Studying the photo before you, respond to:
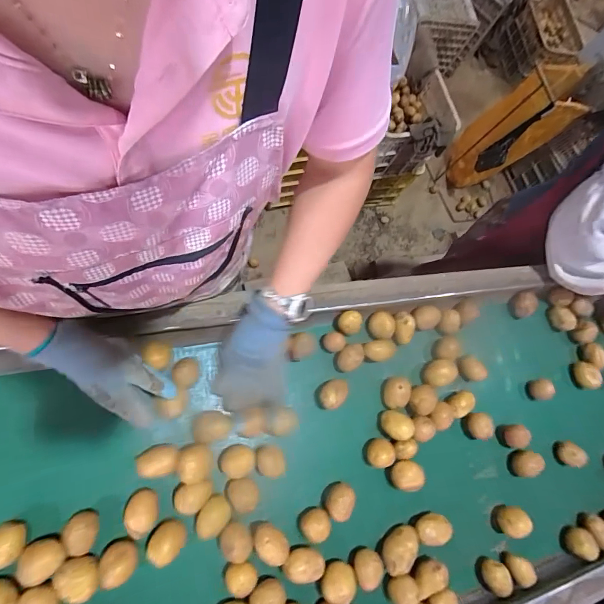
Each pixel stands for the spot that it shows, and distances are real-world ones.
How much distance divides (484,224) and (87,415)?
1.04 m

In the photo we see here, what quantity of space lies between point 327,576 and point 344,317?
0.39 m

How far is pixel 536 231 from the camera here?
850mm

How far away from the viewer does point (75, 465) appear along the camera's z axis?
52.6 cm

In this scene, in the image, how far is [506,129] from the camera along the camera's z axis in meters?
1.95

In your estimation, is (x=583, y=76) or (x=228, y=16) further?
(x=583, y=76)

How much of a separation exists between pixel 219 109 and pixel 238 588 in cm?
56.1

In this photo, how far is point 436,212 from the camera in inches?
93.22

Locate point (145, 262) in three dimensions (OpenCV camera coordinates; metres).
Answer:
(-0.138, -0.035, 0.330)

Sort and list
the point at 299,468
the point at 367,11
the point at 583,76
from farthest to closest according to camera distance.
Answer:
the point at 583,76, the point at 299,468, the point at 367,11

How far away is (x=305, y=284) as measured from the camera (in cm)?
51.8

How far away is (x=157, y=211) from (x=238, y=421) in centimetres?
36.1

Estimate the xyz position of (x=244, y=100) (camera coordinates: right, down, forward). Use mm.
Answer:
(-40, -140, 262)

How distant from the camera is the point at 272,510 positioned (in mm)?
654

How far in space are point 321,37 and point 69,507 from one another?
0.61 metres

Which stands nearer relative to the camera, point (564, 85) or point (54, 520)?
point (54, 520)

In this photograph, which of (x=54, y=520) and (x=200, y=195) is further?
(x=54, y=520)

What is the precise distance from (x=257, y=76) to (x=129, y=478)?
0.54 metres

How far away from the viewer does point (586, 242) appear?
0.71 m

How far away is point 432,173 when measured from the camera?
2.45 meters

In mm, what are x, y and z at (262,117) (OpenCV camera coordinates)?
(-29, -137, 279)

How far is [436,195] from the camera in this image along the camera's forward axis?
2.35m

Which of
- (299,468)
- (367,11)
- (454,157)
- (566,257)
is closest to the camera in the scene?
(367,11)
